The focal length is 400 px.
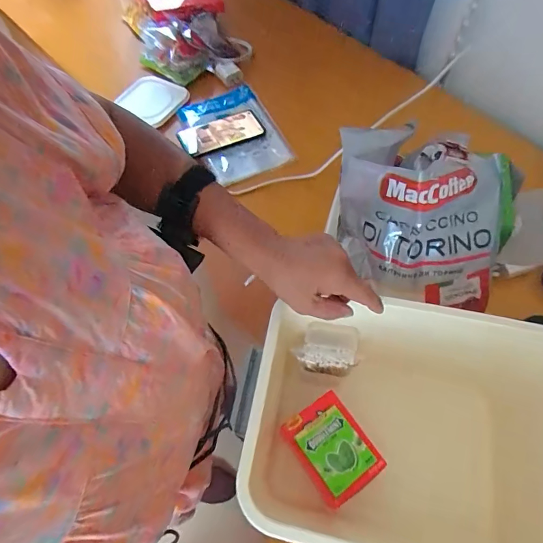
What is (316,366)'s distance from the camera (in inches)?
19.31

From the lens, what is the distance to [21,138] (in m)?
0.212

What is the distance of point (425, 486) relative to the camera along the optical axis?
483mm

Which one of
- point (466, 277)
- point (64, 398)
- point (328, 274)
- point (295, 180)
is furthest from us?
point (295, 180)

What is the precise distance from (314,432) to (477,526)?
19.9cm

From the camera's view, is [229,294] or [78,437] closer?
[78,437]

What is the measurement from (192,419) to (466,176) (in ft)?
1.257

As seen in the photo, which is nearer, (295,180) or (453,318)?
(453,318)

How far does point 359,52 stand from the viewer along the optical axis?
972 mm

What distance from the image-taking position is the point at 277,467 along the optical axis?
0.524 meters

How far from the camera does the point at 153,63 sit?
0.827 metres

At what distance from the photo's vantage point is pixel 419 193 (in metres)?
0.415

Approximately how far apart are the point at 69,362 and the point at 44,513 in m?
0.078

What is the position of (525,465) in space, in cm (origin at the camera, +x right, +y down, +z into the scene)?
(27.8, 21.3, 43.6)

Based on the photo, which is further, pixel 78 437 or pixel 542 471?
pixel 542 471

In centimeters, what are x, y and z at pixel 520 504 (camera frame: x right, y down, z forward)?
(26.5, 24.8, 42.4)

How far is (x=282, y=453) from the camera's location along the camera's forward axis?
532 millimetres

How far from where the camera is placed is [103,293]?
243 millimetres

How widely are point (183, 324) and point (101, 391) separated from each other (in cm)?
8.8

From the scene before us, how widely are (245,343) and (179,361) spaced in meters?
0.353

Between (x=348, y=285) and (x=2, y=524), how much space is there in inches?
11.15

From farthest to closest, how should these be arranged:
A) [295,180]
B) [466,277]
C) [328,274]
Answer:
[295,180] → [466,277] → [328,274]

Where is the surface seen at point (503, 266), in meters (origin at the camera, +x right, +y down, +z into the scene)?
(0.352, -0.008, 0.604)
